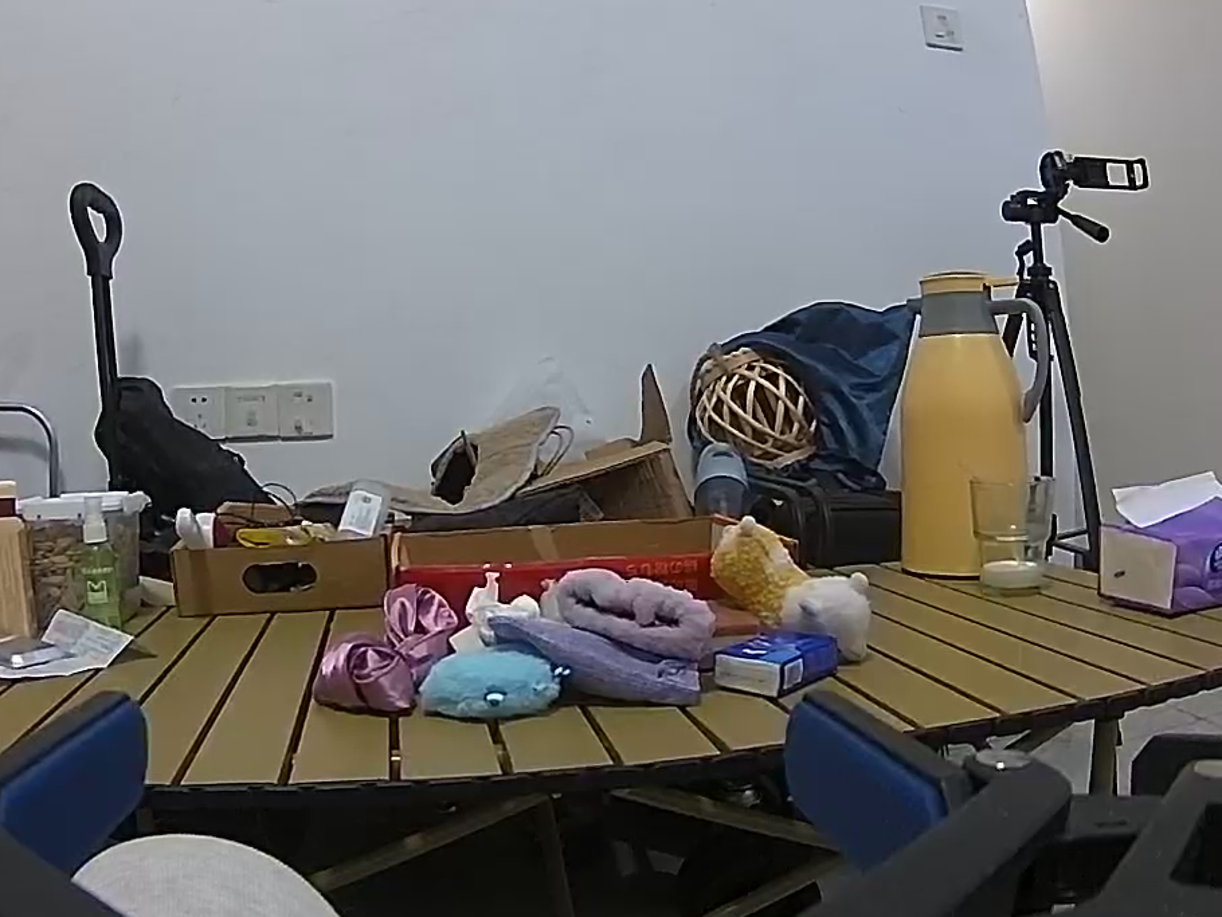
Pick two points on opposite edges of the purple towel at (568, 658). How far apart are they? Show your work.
True size ≈ 13.4 cm
Edges: (496, 636), (699, 698)
Size in pixels = sqrt((699 - 496)^2 + (698 - 636)^2) = 212 px
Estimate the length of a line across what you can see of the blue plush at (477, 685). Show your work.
True size ≈ 8.4 cm
Edges: (422, 685), (559, 685)
Size in pixels = 559 - 422 = 137 px
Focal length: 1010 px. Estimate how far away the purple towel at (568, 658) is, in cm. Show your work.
Distance from the camera = focal length * true size / size in pixels = 1010 * 13.4 / 212 = 63.8 cm
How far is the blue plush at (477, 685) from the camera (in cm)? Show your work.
Distance from the camera = focal length * true size / size in pixels = 1010 * 8.4 / 137 = 61.9 cm
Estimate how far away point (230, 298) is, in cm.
155.8
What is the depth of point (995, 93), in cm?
164.7
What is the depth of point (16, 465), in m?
1.526
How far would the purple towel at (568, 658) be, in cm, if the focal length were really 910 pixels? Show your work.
Distance from the camera = focal length * true size / size in pixels = 910 * 13.4 / 212 = 57.5 cm
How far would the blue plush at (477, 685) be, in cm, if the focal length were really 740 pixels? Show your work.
Distance from the camera = focal length * true size / size in pixels = 740 * 8.4 / 137 = 45.4 cm
